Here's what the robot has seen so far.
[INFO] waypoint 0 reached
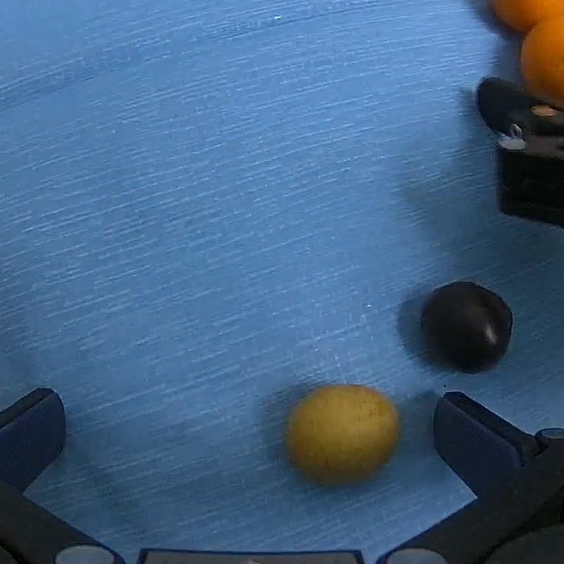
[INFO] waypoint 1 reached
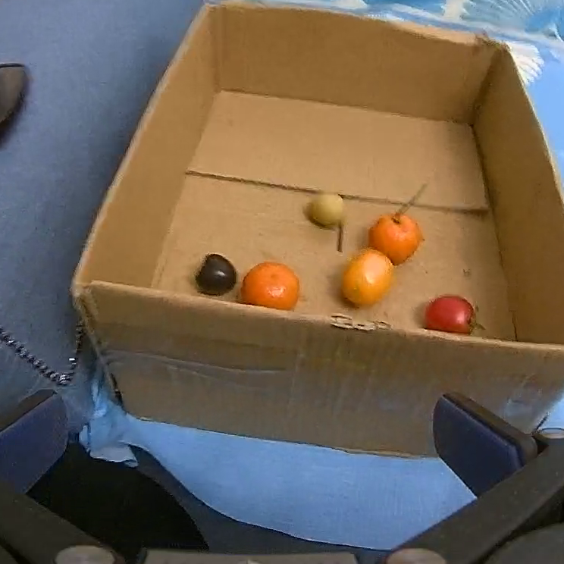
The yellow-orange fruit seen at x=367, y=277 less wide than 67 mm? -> Yes.
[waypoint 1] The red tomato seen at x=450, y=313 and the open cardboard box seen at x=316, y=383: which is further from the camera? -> red tomato
